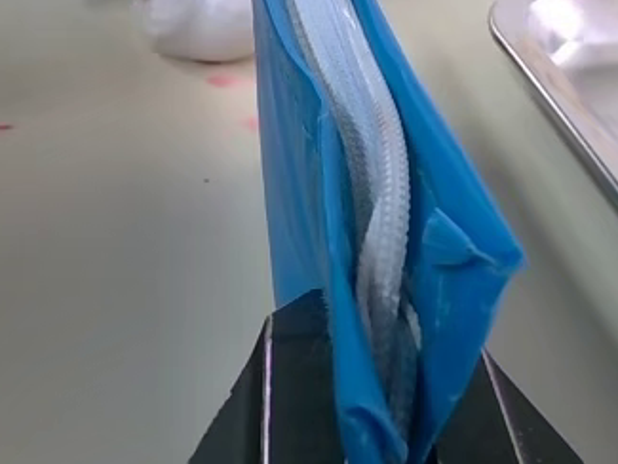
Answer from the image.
**Question:** From the camera, how far is point (615, 103)?
**Answer:** 25.1 cm

**Question:** Check whether the distance from the camera to point (457, 244) is below 10 cm.
**Answer:** Yes

**Question:** quick q: point (115, 115) under 39 cm from the cam?
**Answer:** Yes

**Question:** Please tell me whether point (605, 236) or point (430, 12) is farther from the camera.
**Answer:** Point (430, 12)

**Question:** Say the depth of point (212, 242).
**Answer:** 20.0 cm

**Question:** Compute the norm of the vector from point (430, 12) to point (115, 115).
**Answer:** 13.4 cm

**Question:** Looking at this photo, what's the depth of point (598, 379)?
**Answer:** 16.6 cm

